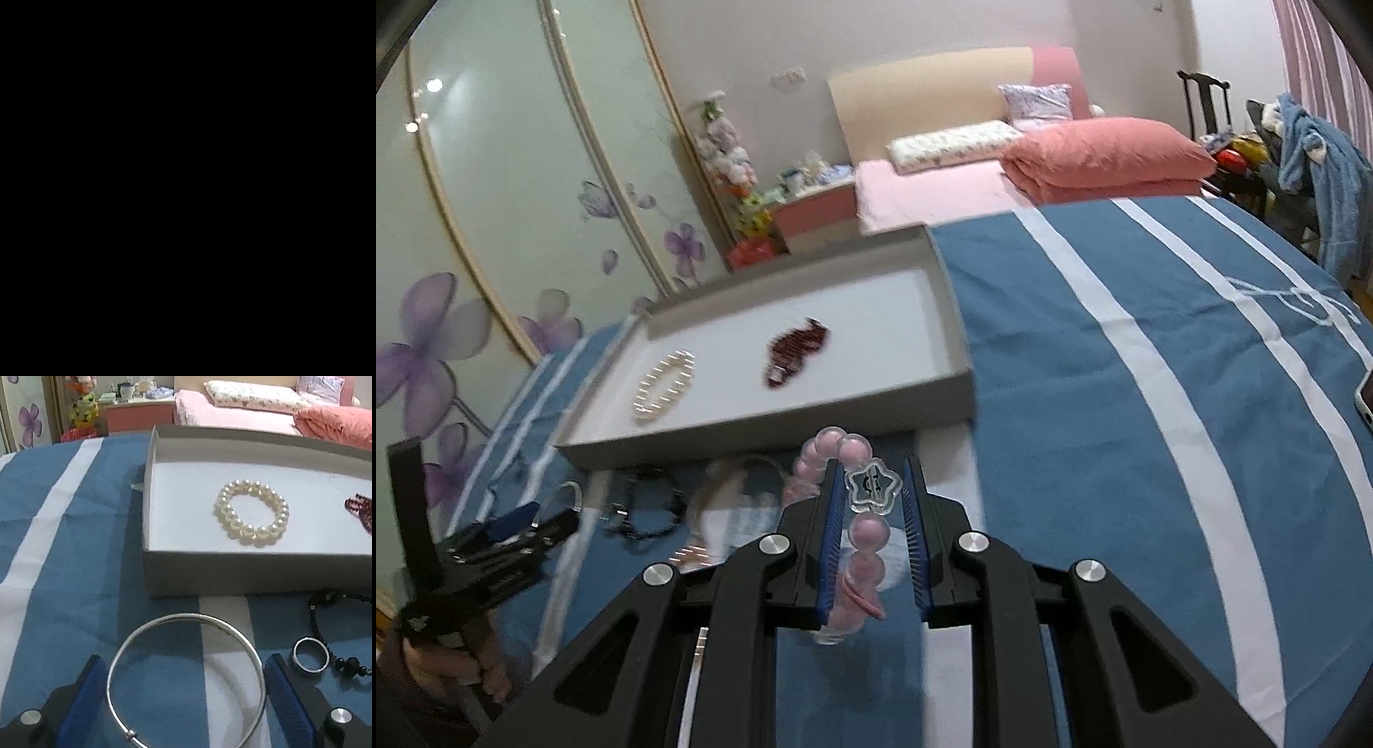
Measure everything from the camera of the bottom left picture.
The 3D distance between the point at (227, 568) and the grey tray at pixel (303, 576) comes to 0.046 metres.
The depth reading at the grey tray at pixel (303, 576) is 0.154 metres.
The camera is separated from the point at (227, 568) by 0.146 metres.
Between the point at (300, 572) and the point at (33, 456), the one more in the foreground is the point at (300, 572).
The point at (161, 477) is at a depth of 0.264 metres.
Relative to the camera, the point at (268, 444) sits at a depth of 0.301 metres.
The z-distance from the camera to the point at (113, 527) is 0.210 metres.
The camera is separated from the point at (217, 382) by 1.740 metres.
